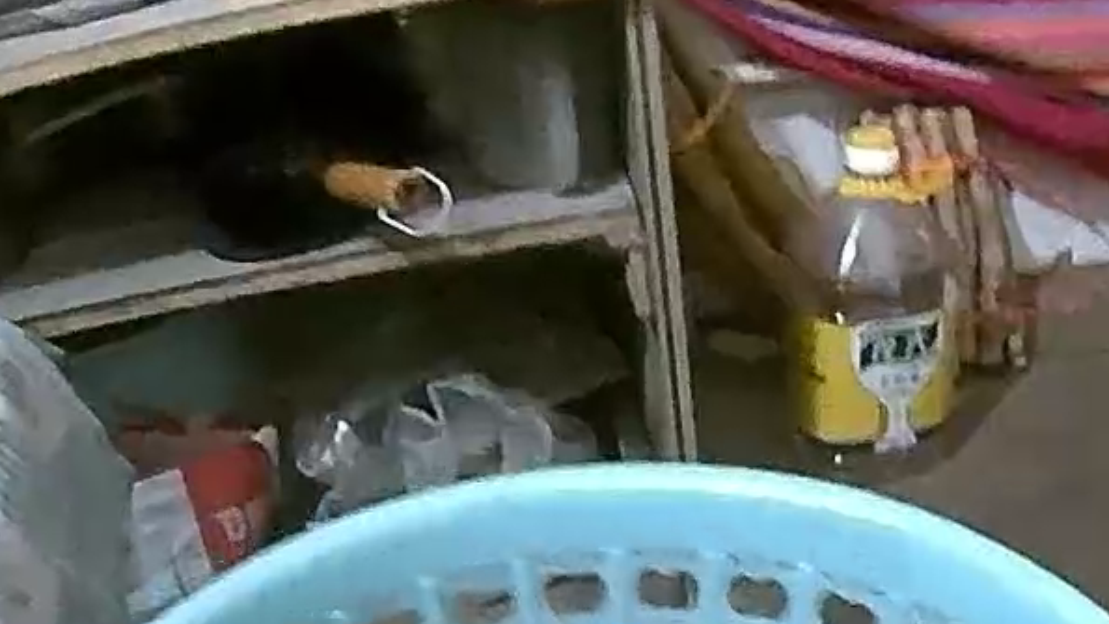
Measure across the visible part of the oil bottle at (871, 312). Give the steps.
Actual size ≈ 31.1 cm
Edge pixels: (871, 118), (871, 453)
Apparent size = 453 - 118 = 335 px
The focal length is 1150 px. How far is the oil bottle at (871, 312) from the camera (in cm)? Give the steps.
Depth = focal length · actual size / apparent size = 1150 · 31.1 / 335 = 106.8 cm
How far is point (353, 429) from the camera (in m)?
0.93
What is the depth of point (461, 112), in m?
0.84
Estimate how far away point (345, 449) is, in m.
0.92
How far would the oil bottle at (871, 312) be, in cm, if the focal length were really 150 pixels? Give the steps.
Depth = focal length · actual size / apparent size = 150 · 31.1 / 335 = 13.9 cm
